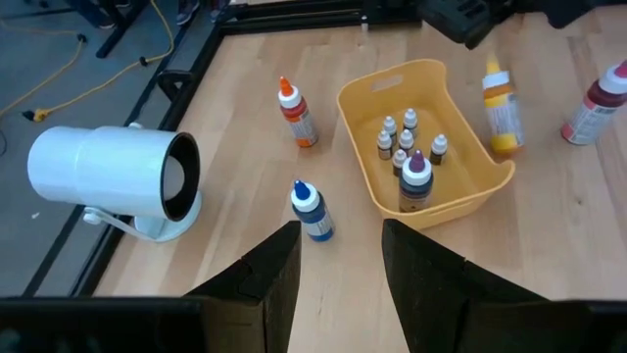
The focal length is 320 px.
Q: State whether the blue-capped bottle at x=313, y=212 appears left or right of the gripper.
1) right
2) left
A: 2) left
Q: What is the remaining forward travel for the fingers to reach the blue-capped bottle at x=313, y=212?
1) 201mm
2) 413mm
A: 1) 201mm
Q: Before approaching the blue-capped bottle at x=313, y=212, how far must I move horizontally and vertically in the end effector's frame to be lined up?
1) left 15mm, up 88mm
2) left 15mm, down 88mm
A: 2) left 15mm, down 88mm
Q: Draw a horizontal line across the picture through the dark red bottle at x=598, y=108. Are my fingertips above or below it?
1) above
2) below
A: 2) below
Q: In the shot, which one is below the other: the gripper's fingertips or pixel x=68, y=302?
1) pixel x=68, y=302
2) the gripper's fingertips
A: 1) pixel x=68, y=302
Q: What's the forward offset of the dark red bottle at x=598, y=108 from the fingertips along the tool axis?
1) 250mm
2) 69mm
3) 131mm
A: 1) 250mm
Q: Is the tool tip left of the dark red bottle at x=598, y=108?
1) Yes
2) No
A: 1) Yes
